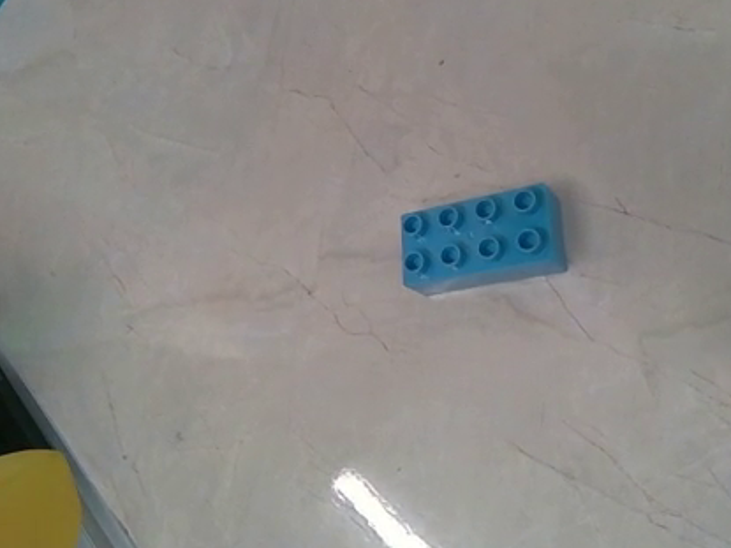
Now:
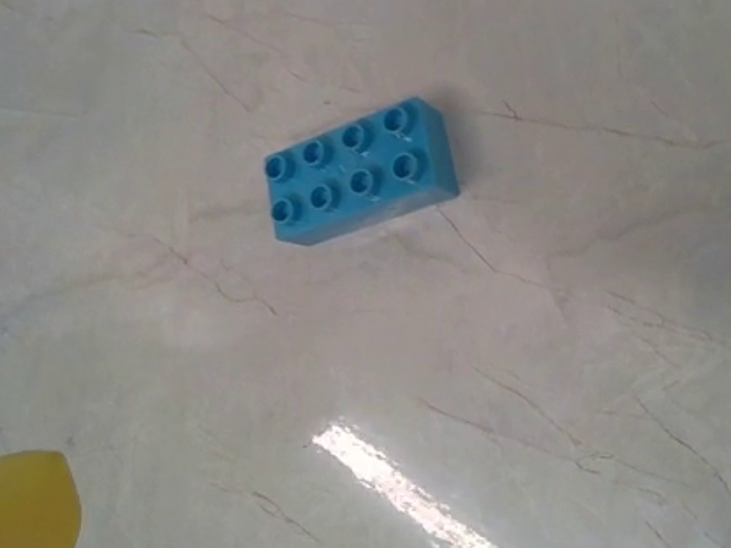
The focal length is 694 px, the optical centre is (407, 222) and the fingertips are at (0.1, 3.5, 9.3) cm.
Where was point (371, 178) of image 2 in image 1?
[497, 246]
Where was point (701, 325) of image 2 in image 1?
out of view
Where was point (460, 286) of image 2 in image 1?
[559, 349]
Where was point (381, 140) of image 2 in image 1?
[509, 215]
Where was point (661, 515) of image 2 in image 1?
out of view
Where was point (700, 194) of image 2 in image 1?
out of view
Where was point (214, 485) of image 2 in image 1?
[309, 492]
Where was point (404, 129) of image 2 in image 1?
[531, 209]
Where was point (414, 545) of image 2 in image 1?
out of view
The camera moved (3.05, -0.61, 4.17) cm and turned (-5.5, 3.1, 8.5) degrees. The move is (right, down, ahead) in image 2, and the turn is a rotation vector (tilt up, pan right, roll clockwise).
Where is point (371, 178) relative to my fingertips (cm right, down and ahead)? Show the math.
In image 1: (497, 246)
Lens distortion: small
Corrected for the turn = (497, 246) rotated by (5.5, -3.1, -8.5) degrees = (457, 169)
Shift in x = 457 - 371 = 86 px
Pixels from centre = 457 - 407 = 50 px
Depth = (focal length * move right - pixels from centre * move ahead) / shift = (694 * 3.05 - 50 * 4.17) / 86 = (2116.7 - 208.5) / 86 = 1908.2 / 86 = 22.2 cm
Right of the camera = (x - centre x) * depth / focal length = (371 - 407) * 22.2 / 694 = -1.2 cm
Down from the camera = (y - centre y) * depth / focal length = (178 - 222) * 22.2 / 694 = -1.4 cm
From the fingertips = (right, down, depth) - fingertips = (-1.2, -1.4, 22.2) - (0.1, 3.5, 9.3) = (-1.3, -4.9, 12.9) cm
Would the fingertips close on that exact spot? no
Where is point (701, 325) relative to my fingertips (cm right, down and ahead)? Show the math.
In image 1: out of view, so can't triangulate
Estimated depth: about 19.4 cm
Right of the camera = (x - centre x) * depth / focal length = (701 - 407) * 19.4 / 694 = 8.2 cm
Down from the camera = (y - centre y) * depth / focal length = (325 - 222) * 19.4 / 694 = 2.9 cm
From the fingertips = (right, down, depth) - fingertips = (8.2, 2.9, 19.4) - (0.1, 3.5, 9.3) = (8.1, -0.6, 10.1) cm
Would the fingertips close on that exact spot? no
